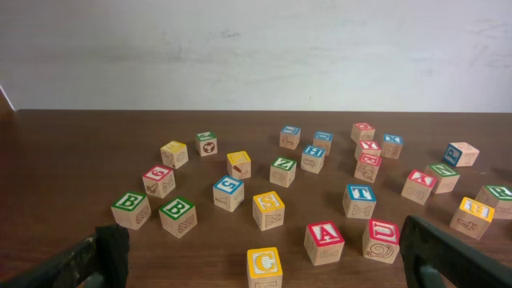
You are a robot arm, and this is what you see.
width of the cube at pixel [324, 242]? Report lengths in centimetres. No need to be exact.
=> Something like 4 cm.
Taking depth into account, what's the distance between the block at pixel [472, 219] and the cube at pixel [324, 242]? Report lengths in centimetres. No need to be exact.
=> About 19 cm, straight-line.
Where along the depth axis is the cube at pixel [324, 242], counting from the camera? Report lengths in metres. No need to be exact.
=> It's roughly 0.26 m from the lens.
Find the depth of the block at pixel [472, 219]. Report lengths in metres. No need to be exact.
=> It's 0.30 m away.
